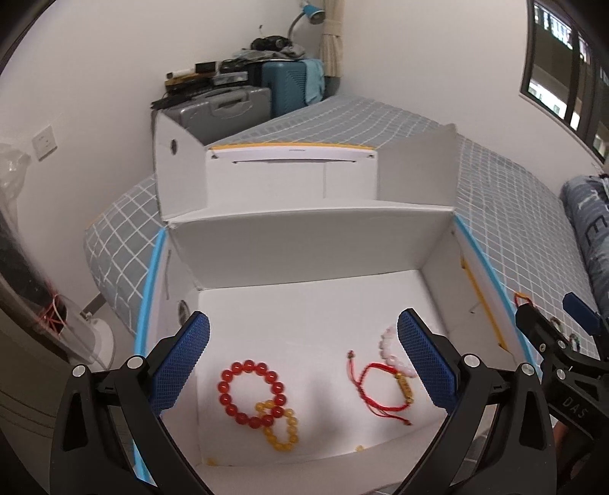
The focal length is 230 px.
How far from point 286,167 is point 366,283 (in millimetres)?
255

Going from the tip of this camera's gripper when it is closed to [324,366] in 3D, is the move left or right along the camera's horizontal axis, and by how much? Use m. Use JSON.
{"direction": "right", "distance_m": 0.023}

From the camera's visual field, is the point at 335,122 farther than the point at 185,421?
Yes

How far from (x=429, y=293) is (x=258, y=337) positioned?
0.804ft

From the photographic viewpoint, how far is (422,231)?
0.264 meters

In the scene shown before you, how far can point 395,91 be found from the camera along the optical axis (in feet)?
3.089

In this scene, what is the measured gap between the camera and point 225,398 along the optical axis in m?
0.195

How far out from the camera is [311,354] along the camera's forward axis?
24.2 cm

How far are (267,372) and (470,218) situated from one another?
0.569 metres

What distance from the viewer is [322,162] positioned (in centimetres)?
42.8

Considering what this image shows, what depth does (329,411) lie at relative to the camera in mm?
200

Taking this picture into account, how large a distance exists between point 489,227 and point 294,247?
0.540 meters

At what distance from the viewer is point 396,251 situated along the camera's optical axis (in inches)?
11.31

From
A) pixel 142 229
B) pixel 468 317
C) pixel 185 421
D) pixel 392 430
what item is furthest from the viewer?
pixel 142 229

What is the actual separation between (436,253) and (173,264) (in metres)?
0.325

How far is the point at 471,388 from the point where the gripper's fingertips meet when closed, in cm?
9.7

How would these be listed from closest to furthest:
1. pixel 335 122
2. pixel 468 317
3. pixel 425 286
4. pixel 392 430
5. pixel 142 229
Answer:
pixel 392 430
pixel 468 317
pixel 425 286
pixel 142 229
pixel 335 122

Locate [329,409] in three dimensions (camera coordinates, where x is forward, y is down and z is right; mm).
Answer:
(202, 166, 28)

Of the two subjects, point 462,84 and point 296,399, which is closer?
point 296,399

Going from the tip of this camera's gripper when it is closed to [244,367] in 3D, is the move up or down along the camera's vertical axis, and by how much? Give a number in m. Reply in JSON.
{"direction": "down", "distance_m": 0.088}

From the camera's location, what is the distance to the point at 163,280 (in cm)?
17.8

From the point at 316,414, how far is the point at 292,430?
0.030 m

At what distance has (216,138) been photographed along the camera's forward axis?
70.2 cm

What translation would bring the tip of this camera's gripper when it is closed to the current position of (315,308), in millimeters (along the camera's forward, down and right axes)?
(150, 37, 15)

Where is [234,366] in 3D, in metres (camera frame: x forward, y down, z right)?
(0.217, 0.121, -0.072)

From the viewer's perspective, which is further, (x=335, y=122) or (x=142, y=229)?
(x=335, y=122)

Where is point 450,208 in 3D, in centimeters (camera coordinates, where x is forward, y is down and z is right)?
(24.6, -5.2, 18.2)
